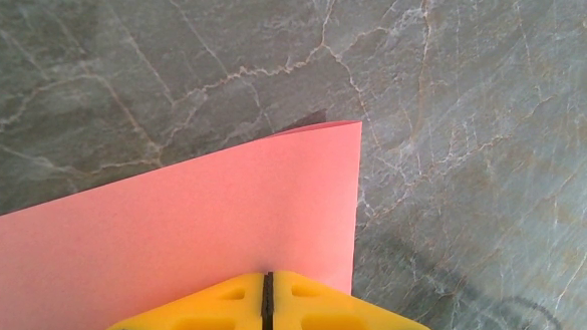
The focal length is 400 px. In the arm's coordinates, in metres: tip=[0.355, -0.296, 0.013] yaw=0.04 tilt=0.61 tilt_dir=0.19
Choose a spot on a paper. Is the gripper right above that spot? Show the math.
Paper: at (196, 218)
Where the gripper would land: (264, 288)
Offset right in the image ≈ -0.016 m
Offset up in the image ≈ 0.026 m
Image right, in the arm's axes = (cos(yaw), sin(yaw)) = (cos(0.04), sin(0.04)) = (0.999, 0.040)
Image up, in the arm's axes = (-sin(yaw), cos(yaw)) = (-0.040, 0.999)
Move = offset right × image right + offset up × image up = -0.016 × (0.999, 0.040) + 0.026 × (-0.040, 0.999) = (-0.017, 0.025) m
Goal = tip + move = (0.355, -0.296) + (-0.017, 0.025) = (0.338, -0.271) m
Length of the move = √((-0.017)² + 0.025²) = 0.030 m
Lined up (within 0.02 m)? 0.030 ≥ 0.02, so no
